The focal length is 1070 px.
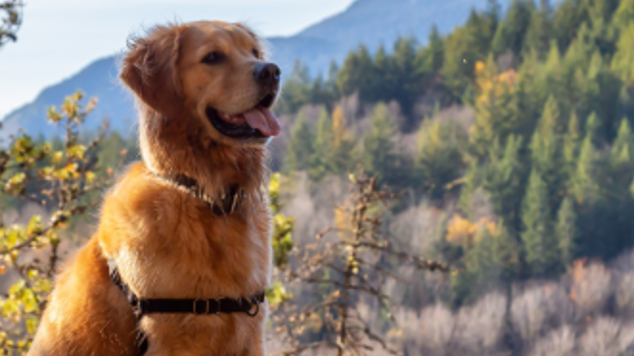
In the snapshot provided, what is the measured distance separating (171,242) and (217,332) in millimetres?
401

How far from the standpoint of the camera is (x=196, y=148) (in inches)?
171

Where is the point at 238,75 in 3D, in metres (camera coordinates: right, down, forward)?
(-0.32, -0.41, 4.28)

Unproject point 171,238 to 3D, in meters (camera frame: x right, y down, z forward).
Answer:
(-0.58, 0.24, 4.20)

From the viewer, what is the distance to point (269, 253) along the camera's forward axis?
4447 mm

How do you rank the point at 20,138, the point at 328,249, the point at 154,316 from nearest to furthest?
the point at 154,316, the point at 20,138, the point at 328,249

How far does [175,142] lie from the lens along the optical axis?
4.36m

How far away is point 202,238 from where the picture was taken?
13.9ft

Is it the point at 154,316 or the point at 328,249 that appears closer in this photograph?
the point at 154,316

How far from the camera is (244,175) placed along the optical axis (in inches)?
173

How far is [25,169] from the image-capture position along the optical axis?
1086cm

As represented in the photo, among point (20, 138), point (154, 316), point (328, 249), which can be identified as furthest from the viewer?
point (328, 249)

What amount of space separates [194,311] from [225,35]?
114 centimetres

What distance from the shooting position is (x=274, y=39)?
16.9 feet

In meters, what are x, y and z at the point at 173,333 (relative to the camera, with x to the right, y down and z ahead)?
(-0.56, 0.61, 4.14)

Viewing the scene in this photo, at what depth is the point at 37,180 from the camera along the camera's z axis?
11.2 m

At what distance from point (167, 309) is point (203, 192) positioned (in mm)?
494

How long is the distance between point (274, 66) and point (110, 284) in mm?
1131

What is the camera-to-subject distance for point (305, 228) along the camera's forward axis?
68.2 m

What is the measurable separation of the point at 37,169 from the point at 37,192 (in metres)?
0.71

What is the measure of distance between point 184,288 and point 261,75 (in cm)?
89

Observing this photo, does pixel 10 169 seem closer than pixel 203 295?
No

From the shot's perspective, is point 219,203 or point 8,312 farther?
point 8,312
